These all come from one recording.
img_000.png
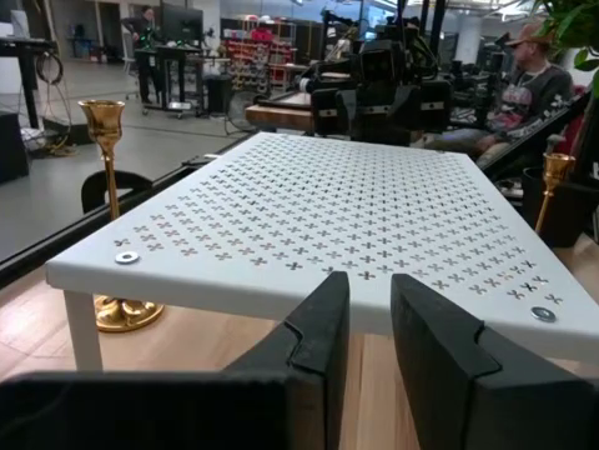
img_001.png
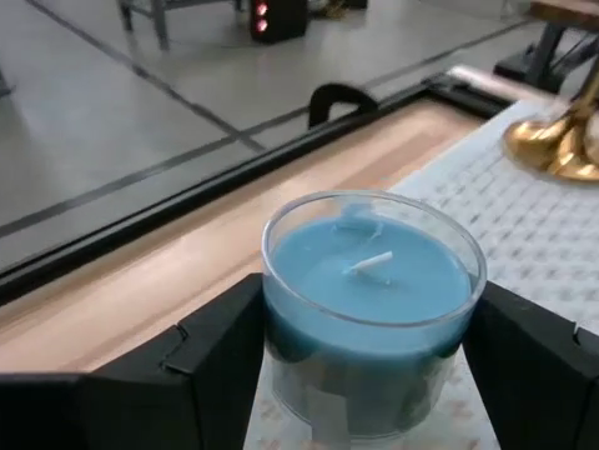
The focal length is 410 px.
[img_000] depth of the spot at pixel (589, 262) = 519 millimetres
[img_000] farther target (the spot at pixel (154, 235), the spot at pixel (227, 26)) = the spot at pixel (227, 26)
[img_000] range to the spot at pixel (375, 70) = 528 millimetres
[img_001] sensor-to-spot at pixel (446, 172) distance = 218 millimetres
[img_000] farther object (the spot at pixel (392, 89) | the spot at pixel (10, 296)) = the spot at pixel (392, 89)
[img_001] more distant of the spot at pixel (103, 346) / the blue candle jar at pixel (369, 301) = the spot at pixel (103, 346)
